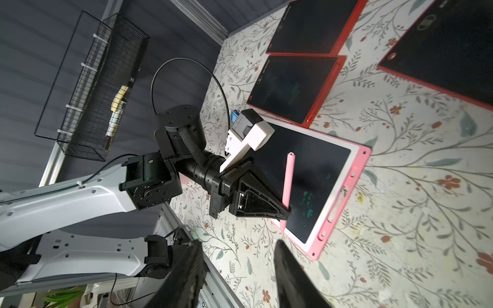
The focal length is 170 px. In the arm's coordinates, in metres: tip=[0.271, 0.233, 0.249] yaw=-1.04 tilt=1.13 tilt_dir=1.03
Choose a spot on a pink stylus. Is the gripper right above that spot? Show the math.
Pink stylus: at (290, 164)
Where the gripper would land: (357, 246)
Gap right in the image ≈ -0.025 m
Gap up in the image ≈ 0.089 m
Image right, in the arm's axes = (cos(yaw), sin(yaw)) = (cos(-1.04), sin(-1.04)) = (0.506, -0.862)
Image up, in the arm's axes = (-sin(yaw), cos(yaw)) = (0.862, 0.506)
Move = gap right × image right + gap up × image up = -0.025 × (0.506, -0.862) + 0.089 × (0.862, 0.506) = (0.064, 0.067) m
Goal = tip + move = (0.271, 0.233) + (0.064, 0.067) = (0.335, 0.300) m
Length of the move = √(0.064² + 0.067²) = 0.093 m
Lined up (within 0.02 m)? 0.093 ≥ 0.02, so no
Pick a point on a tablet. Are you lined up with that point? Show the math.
Tablet: at (331, 161)
Where the gripper would land: (357, 246)
Gap right in the image ≈ -0.007 m
Gap up in the image ≈ 0.122 m
Image right, in the arm's axes = (cos(yaw), sin(yaw)) = (cos(-1.04), sin(-1.04)) = (0.506, -0.862)
Image up, in the arm's axes = (-sin(yaw), cos(yaw)) = (0.862, 0.506)
Move = gap right × image right + gap up × image up = -0.007 × (0.506, -0.862) + 0.122 × (0.862, 0.506) = (0.102, 0.068) m
Goal = tip + move = (0.271, 0.233) + (0.102, 0.068) = (0.373, 0.301) m
Length of the move = √(0.102² + 0.068²) = 0.123 m
Lined up (within 0.02 m)? 0.123 ≥ 0.02, so no
